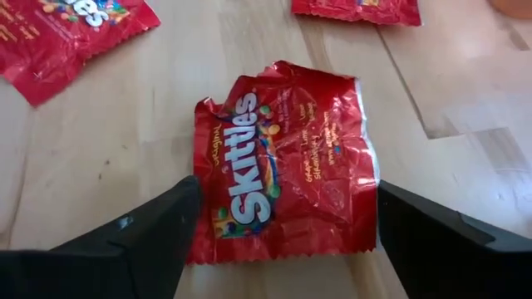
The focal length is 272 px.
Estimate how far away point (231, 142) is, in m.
0.088
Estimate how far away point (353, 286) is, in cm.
8.6
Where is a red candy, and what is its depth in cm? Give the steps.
Position in the image: (287, 162)
Opposite edges: (283, 61), (283, 258)
Size in the image = 258 − 61 = 197 px
True size ≈ 6.3 cm
Depth = focal length × true size / size in the image = 272 × 6.3 / 197 = 8.7 cm
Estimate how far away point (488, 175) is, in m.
0.102
